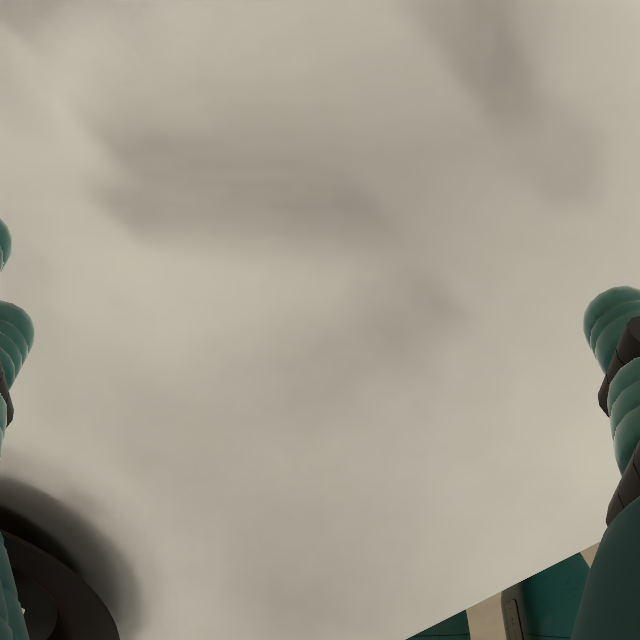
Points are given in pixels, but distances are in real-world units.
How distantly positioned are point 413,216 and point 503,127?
3.9 centimetres

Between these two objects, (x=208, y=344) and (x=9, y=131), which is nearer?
(x=9, y=131)

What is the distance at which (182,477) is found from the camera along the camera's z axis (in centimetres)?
24.7

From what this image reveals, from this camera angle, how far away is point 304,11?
0.520 feet

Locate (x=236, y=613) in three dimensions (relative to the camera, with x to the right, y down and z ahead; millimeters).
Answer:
(-45, 158, 296)

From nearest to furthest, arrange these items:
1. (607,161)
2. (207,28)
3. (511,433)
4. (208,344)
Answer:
(207,28) → (607,161) → (208,344) → (511,433)

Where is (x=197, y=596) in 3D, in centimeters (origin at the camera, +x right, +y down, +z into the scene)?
(-6.4, 14.5, 28.8)

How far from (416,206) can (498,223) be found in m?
0.030

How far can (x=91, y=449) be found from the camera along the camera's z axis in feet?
0.780

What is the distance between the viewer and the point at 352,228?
191mm

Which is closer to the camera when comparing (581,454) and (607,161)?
(607,161)

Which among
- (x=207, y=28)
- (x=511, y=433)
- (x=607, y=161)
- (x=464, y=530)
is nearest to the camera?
(x=207, y=28)

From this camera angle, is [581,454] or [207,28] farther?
[581,454]

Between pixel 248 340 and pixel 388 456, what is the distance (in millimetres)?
84

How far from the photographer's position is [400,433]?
0.776 ft

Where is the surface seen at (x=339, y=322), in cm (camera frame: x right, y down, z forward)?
(0.7, 0.1, 20.9)

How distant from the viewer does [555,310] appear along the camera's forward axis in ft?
0.683

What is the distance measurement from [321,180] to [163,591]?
0.229m

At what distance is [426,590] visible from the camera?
0.289m

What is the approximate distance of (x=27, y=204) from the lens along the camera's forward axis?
0.606 ft

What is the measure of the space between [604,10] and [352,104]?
77mm

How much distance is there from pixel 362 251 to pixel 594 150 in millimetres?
82

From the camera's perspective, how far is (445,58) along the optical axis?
0.542 ft
